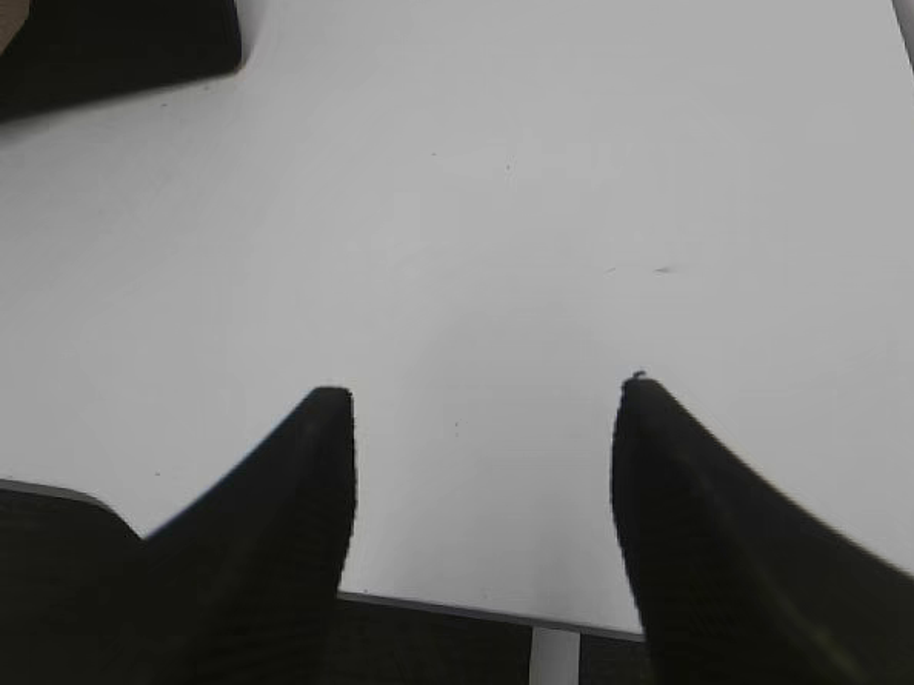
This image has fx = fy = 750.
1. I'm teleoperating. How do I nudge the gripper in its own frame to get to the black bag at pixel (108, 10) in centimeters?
Left: 18.2 cm, up: 4.2 cm, forward: 30.5 cm.
